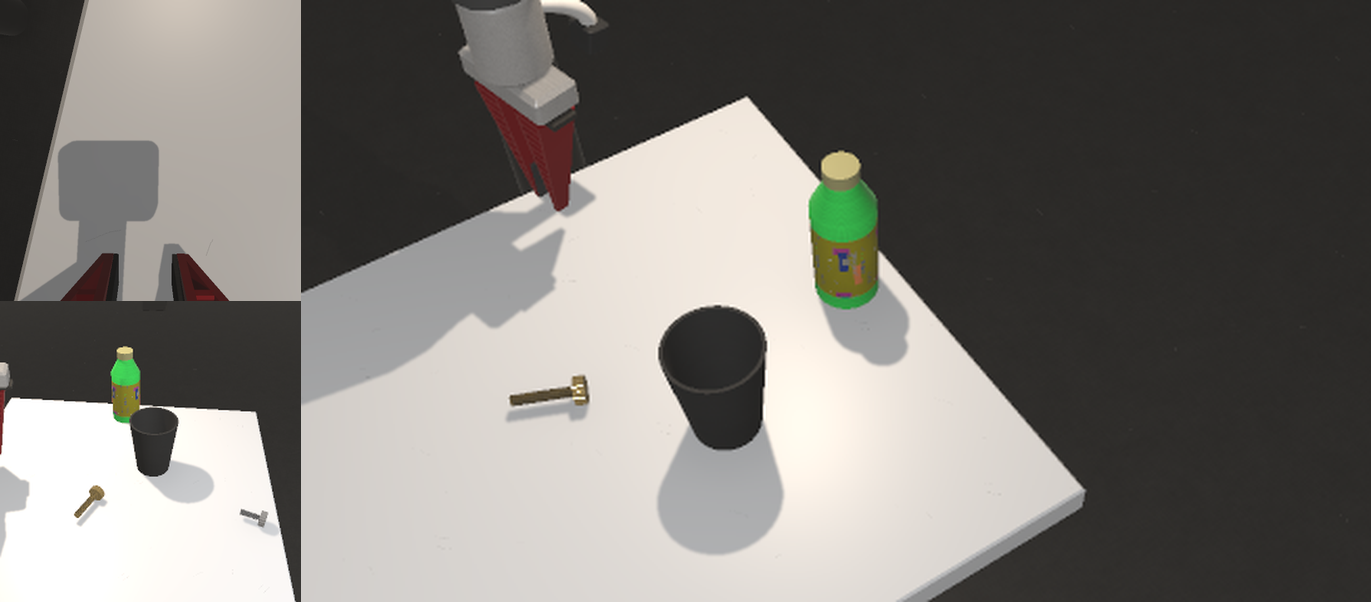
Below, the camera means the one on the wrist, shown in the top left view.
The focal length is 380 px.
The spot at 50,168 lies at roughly 162mm from the camera.
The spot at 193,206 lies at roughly 165mm from the camera.
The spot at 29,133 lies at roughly 961mm from the camera.
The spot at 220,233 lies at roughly 168mm from the camera.
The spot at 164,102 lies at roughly 155mm from the camera.
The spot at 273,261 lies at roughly 171mm from the camera.
